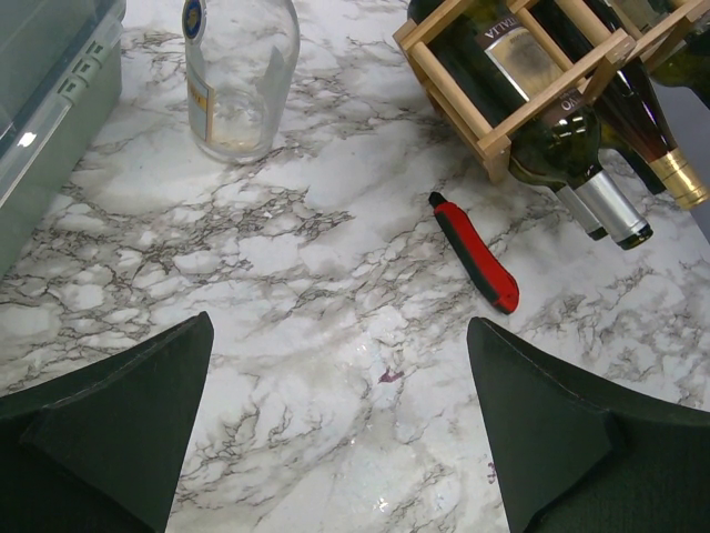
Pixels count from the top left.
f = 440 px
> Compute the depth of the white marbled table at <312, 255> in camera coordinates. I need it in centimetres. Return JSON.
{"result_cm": 43.6}
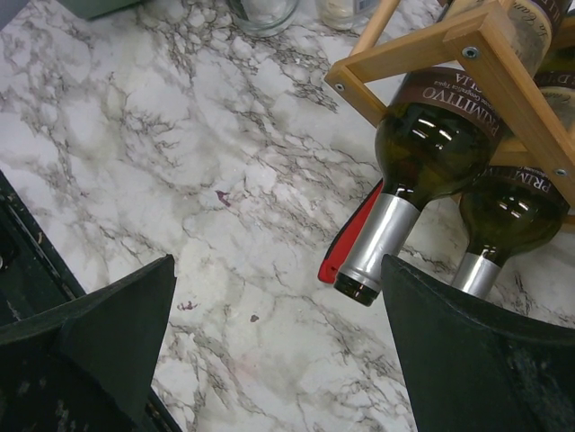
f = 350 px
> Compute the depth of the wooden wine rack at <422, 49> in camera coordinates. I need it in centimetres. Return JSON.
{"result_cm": 18.8}
